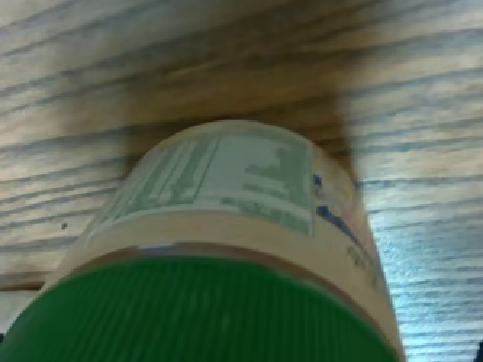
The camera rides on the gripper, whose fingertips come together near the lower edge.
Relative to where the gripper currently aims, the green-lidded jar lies 0.5 centimetres left and 3.6 centimetres up.
